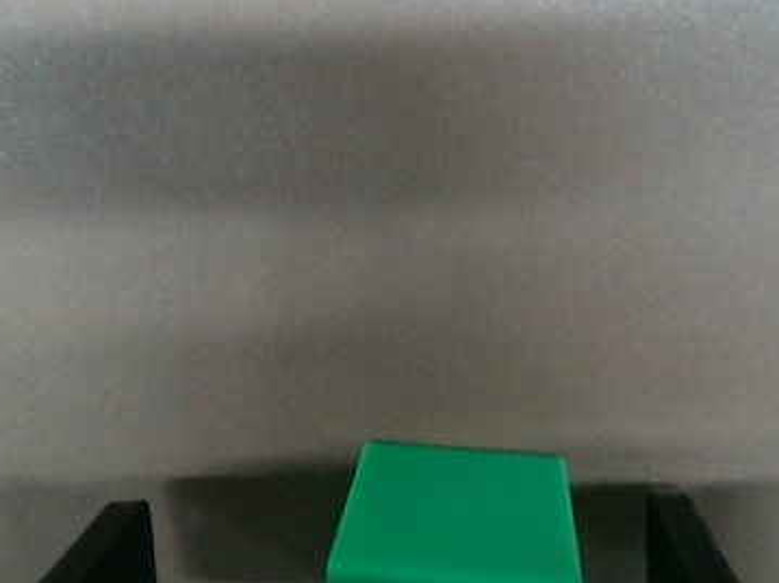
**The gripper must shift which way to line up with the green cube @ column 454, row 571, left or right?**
Right.

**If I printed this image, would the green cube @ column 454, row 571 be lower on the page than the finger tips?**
Yes.

